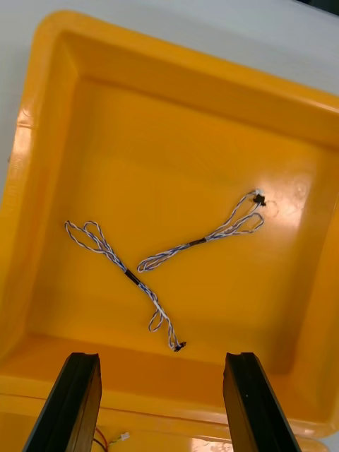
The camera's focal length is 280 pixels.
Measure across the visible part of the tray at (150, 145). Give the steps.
Real size ≈ 30.5 cm
Opposite edges: (156, 414), (206, 56)
Size in the image = √((206 − 156)² + (414 − 56)²) = 361 px
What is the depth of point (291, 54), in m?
0.299
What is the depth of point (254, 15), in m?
0.292
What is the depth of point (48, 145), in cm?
24.2
